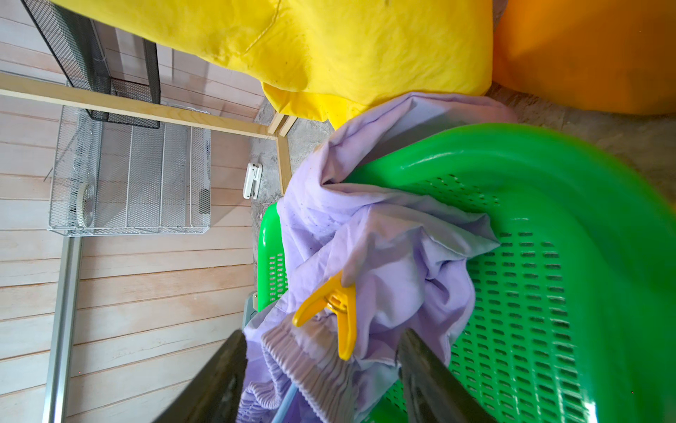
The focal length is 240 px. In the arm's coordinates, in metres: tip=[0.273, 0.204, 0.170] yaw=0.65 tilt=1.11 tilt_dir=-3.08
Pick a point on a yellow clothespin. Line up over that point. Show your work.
Yellow clothespin: at (334, 297)
Where the gripper would land: (507, 290)
Error right in the image ≈ -0.024 m
Error up in the image ≈ 0.008 m (as if seen from straight overhead; perspective puts the point's pixel below the landing spot)
Image right, in the arm's axes = (cos(yaw), sin(yaw)) = (cos(0.65), sin(0.65)) = (0.796, 0.605)
Image up, in the arm's axes = (-sin(yaw), cos(yaw)) = (-0.605, 0.796)
Move = error right × image right + error up × image up = -0.024 × (0.796, 0.605) + 0.008 × (-0.605, 0.796) = (-0.024, -0.008) m
Target = tip + move = (0.273, 0.204) + (-0.024, -0.008) = (0.249, 0.196) m
Length of the move = √((-0.024)² + (-0.008)²) = 0.025 m
Already lined up (within 0.02 m)? 0.025 ≥ 0.02, so no
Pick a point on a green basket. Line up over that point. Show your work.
Green basket: at (564, 348)
Where the gripper would land: (507, 290)
Error right in the image ≈ 0.028 m
Error up in the image ≈ -0.028 m
Image right, in the arm's axes = (cos(yaw), sin(yaw)) = (cos(0.65), sin(0.65)) = (0.796, 0.605)
Image up, in the arm's axes = (-sin(yaw), cos(yaw)) = (-0.605, 0.796)
Move = error right × image right + error up × image up = 0.028 × (0.796, 0.605) + (-0.028) × (-0.605, 0.796) = (0.039, -0.005) m
Target = tip + move = (0.273, 0.204) + (0.039, -0.005) = (0.312, 0.199) m
Length of the move = √(0.039² + (-0.005)²) = 0.039 m
Already lined up (within 0.02 m)? 0.039 ≥ 0.02, so no
